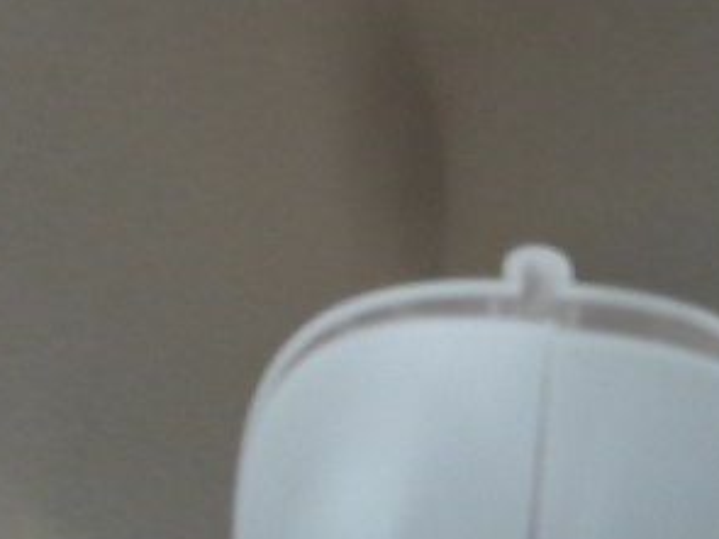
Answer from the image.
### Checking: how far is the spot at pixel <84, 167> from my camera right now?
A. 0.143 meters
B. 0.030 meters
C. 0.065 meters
A

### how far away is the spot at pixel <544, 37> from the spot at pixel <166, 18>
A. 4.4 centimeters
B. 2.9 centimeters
A

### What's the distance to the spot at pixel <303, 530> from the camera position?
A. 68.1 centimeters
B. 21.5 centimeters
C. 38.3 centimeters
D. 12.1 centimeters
D

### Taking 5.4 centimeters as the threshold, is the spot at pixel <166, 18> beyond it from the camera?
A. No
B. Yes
B

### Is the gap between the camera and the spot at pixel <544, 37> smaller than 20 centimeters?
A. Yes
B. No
A

